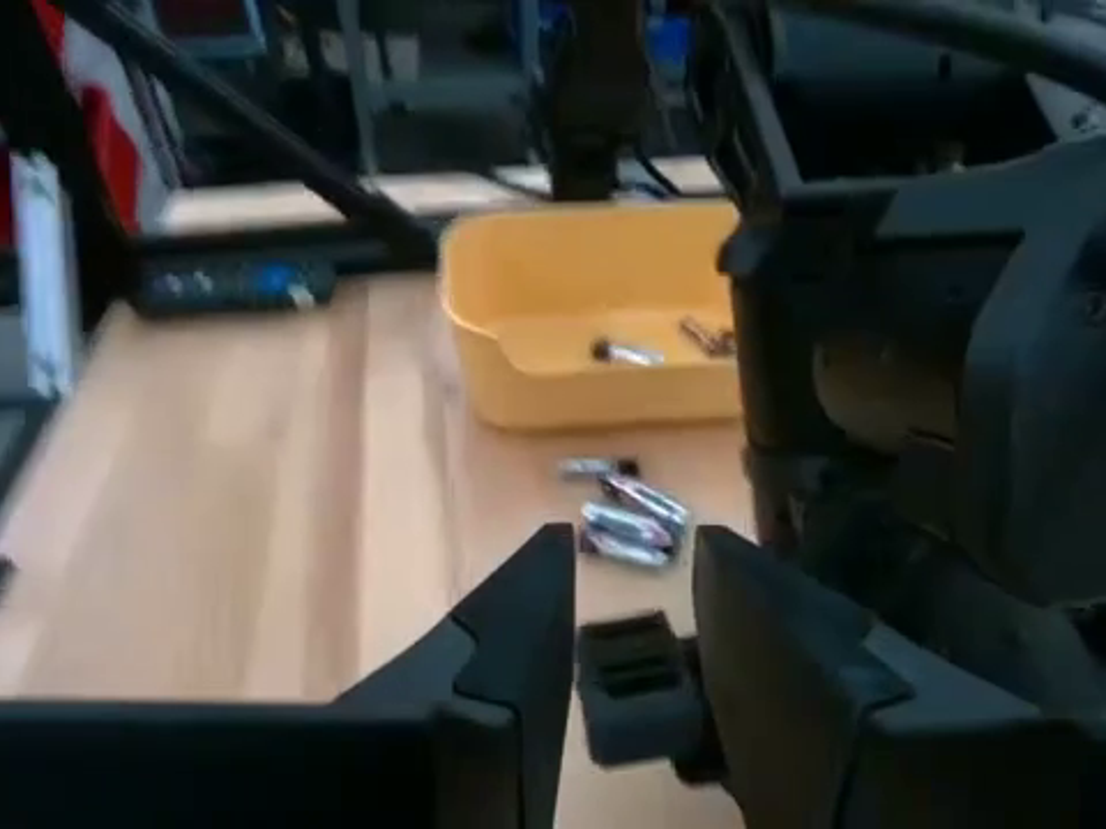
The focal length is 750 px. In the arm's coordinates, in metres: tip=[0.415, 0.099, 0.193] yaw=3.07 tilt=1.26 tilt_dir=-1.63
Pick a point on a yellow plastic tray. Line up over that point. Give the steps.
Yellow plastic tray: at (565, 277)
Where the gripper would land: below the image
Offset right in the image ≈ -0.021 m
Offset up in the image ≈ 0.373 m
Image right, in the arm's axes = (cos(yaw), sin(yaw)) = (cos(3.07), sin(3.07)) = (-0.997, 0.072)
Image up, in the arm's axes = (-sin(yaw), cos(yaw)) = (-0.072, -0.997)
Move = offset right × image right + offset up × image up = -0.021 × (-0.997, 0.072) + 0.373 × (-0.072, -0.997) = (-0.006, -0.373) m
New position = tip + move = (0.415, 0.099) + (-0.006, -0.373) = (0.409, -0.274) m
Distance to move = √((-0.006)² + (-0.373)²) = 0.373 m
Already lined up (within 0.02 m)? 0.373 ≥ 0.02, so no
